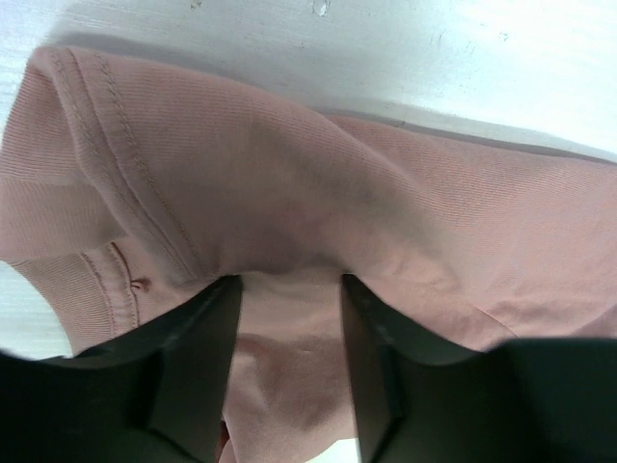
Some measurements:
Am I right that point (162, 214) is closer to the camera than point (59, 19), or not? no
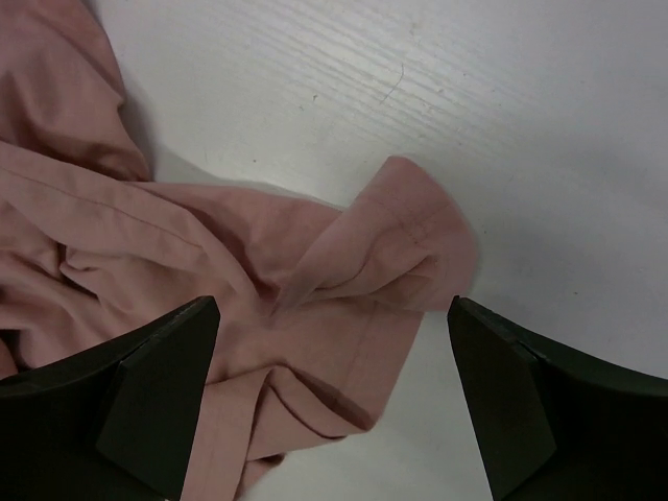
Am I right that point (359, 230) is closer to the camera than point (207, 156), or not? yes
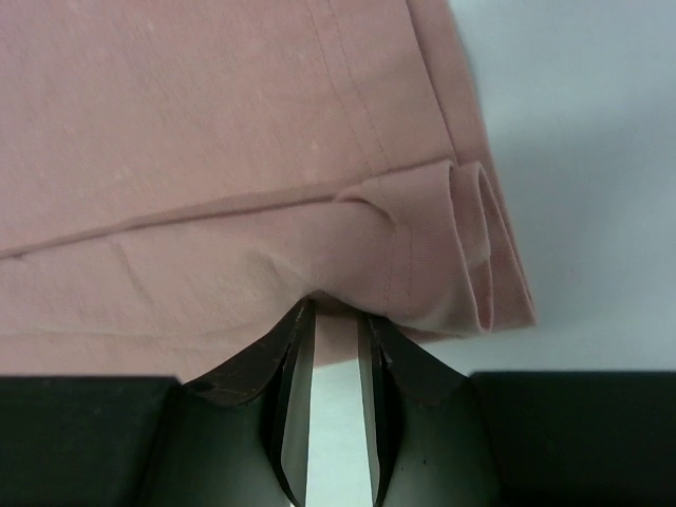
Am I right that point (176, 207) is closer to the camera than point (578, 171), or not? no
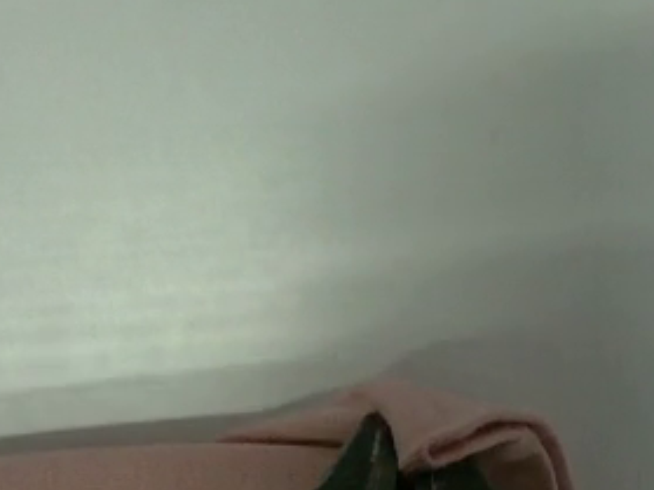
Am I right that point (397, 472) is closer to the camera than point (3, 179), or not? yes
